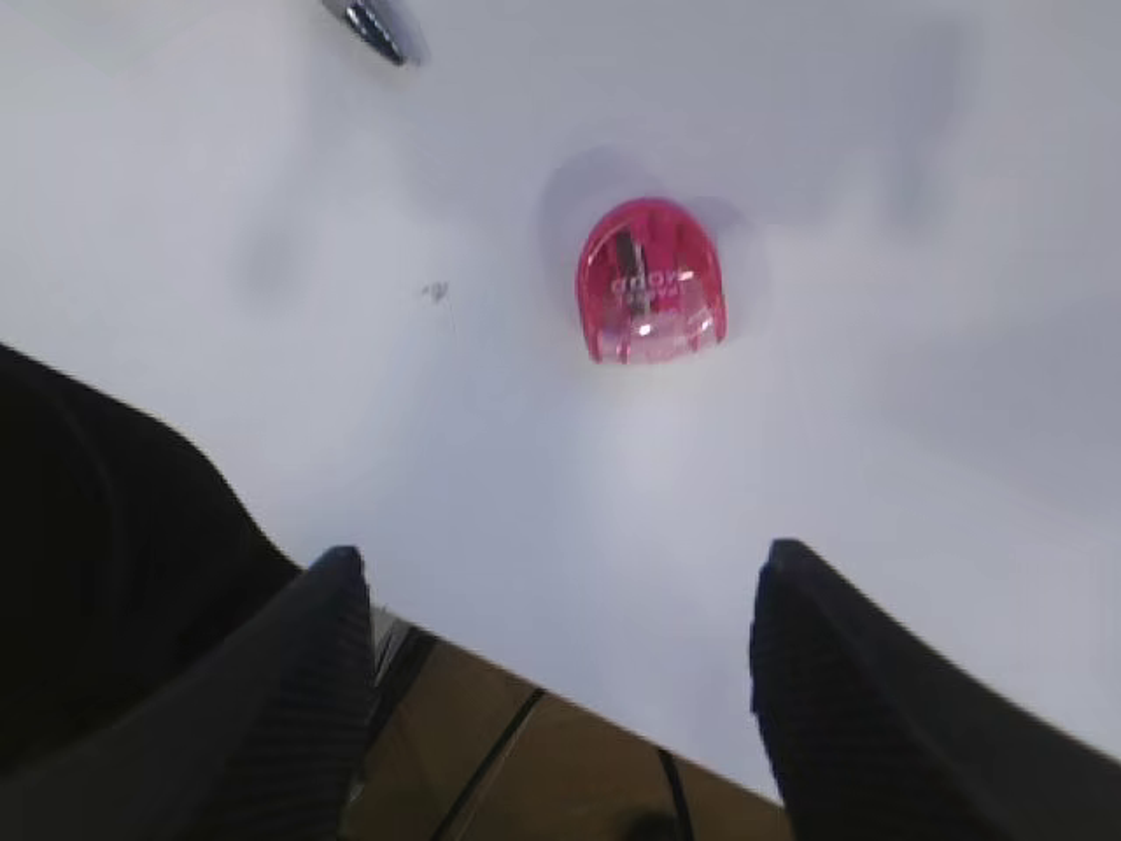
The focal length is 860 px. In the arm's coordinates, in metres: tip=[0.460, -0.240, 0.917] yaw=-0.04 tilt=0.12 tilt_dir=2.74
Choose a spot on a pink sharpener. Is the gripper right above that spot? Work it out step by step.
Pink sharpener: pixel (648, 282)
Going straight down, the gripper lands at: (594, 334)
Offset right in the picture ~ 0.014 m
Offset up in the picture ~ 0.013 m
Picture right, in the arm's axes = (cos(yaw), sin(yaw)) = (cos(-0.04), sin(-0.04)) = (0.999, -0.040)
Picture up, in the arm's axes = (-sin(yaw), cos(yaw)) = (0.040, 0.999)
Move = offset right * picture right + offset up * picture up = 0.014 * (0.999, -0.040) + 0.013 * (0.040, 0.999) = (0.015, 0.012) m
Goal = tip + move = (0.460, -0.240) + (0.015, 0.012) = (0.475, -0.228) m
Length of the move = sqrt(0.015**2 + 0.012**2) = 0.019 m
Lined up (within 0.02 m)? 0.019 < 0.02, so yes
